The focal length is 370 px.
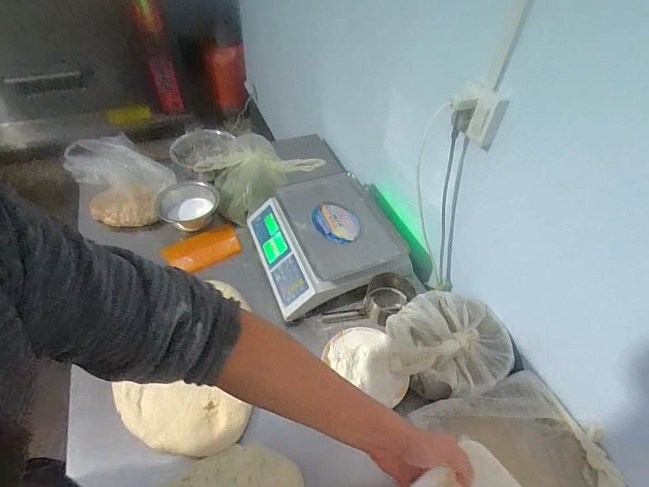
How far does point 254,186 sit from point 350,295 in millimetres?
400

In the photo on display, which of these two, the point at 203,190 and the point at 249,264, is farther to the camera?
the point at 203,190

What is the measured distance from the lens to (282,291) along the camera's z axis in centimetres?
85.7

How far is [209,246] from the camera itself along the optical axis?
98.3 centimetres

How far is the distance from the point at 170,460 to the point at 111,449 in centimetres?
10.7

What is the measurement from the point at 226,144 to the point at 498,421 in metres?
1.068

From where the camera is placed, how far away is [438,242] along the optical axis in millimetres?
901

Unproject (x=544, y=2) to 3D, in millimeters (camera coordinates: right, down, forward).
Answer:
(298, -325, 496)

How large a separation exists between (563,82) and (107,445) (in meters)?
0.990

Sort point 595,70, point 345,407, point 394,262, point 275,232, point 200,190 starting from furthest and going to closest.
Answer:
1. point 200,190
2. point 275,232
3. point 394,262
4. point 595,70
5. point 345,407

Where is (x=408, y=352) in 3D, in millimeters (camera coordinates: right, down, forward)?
(150, 194, 655)

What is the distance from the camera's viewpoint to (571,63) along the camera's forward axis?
0.570 m

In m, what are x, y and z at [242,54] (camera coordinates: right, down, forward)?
(-0.488, -1.130, 2.192)

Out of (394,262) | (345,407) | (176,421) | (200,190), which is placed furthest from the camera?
(200,190)

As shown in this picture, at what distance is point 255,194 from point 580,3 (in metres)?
0.764

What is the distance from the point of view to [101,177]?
1090 mm

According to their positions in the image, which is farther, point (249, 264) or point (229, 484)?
point (249, 264)

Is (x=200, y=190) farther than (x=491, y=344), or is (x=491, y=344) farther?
(x=200, y=190)

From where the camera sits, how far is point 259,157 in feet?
3.414

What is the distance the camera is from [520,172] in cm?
74.2

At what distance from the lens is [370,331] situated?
77.7cm

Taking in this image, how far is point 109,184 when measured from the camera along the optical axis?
1082 millimetres

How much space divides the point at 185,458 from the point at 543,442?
1.988 ft
